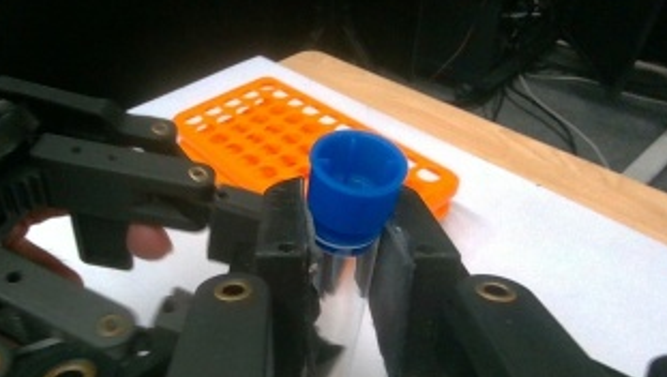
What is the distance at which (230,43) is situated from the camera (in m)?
1.352

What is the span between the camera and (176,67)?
1203 mm

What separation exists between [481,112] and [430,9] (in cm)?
43.4

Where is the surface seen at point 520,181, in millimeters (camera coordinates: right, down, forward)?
(167, -7, 436)

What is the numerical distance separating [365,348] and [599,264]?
191mm

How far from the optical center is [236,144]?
0.398 meters

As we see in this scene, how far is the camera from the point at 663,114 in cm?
171.4

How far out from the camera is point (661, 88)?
1.818 meters

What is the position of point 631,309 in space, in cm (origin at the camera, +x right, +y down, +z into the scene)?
(20.1, 8.2, 33.3)

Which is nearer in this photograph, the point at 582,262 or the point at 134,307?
the point at 134,307

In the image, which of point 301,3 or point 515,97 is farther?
point 515,97

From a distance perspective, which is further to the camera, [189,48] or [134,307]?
[189,48]

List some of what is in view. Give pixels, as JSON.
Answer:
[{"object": "blue cap", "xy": [357, 189]}]

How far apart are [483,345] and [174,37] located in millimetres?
1260

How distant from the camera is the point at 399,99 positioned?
1.919 ft

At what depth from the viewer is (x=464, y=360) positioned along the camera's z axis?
7.2cm

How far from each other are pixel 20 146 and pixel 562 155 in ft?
1.643

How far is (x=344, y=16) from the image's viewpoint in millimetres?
1587
